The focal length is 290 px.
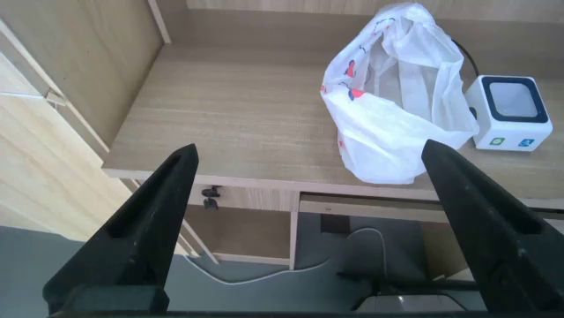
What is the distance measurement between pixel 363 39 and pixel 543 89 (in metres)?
0.390

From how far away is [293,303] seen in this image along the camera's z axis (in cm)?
100.5

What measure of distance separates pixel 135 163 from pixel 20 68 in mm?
181

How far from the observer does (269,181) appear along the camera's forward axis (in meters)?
0.449

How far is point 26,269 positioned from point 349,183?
4.233 ft

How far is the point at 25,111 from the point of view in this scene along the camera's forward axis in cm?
43.1

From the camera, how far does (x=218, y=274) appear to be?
3.481 feet

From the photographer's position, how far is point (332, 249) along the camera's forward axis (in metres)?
1.095

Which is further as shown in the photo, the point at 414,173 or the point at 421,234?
the point at 421,234

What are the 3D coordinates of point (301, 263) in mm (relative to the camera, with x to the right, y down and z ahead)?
(83, 356, 1072)

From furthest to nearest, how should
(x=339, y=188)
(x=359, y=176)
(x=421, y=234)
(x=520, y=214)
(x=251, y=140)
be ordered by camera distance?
(x=421, y=234) → (x=251, y=140) → (x=339, y=188) → (x=359, y=176) → (x=520, y=214)

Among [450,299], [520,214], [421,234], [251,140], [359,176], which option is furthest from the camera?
[421,234]

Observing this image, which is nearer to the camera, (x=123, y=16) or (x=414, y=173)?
(x=414, y=173)

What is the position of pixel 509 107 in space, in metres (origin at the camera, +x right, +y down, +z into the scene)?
(0.364, -0.093, 0.456)

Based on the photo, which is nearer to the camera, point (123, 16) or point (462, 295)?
point (123, 16)

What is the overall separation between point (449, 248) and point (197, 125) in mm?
863

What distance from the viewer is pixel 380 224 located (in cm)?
115.5

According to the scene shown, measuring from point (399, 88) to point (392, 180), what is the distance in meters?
0.231

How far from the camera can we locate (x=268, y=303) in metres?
1.006

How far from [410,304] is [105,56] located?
1.105 meters

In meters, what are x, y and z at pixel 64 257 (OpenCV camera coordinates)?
(-0.826, 0.351, 1.133)

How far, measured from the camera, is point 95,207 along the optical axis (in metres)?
0.721

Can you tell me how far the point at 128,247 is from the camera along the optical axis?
0.078m
